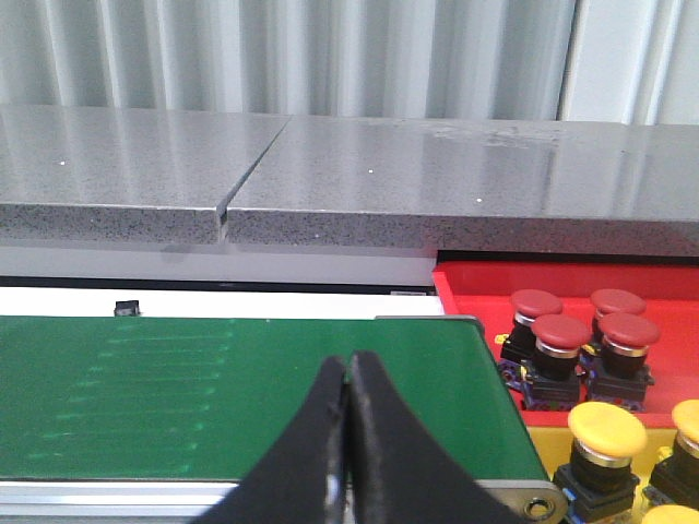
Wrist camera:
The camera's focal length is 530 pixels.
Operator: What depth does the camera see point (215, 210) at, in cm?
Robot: Around 52.5 cm.
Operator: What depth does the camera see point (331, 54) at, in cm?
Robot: Around 103.8 cm.
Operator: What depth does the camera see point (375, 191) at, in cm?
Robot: Around 59.2 cm.
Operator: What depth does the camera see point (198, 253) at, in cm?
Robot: Around 56.1 cm.
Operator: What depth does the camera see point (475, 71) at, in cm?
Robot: Around 103.4 cm.
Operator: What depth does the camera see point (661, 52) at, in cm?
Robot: Around 99.3 cm.
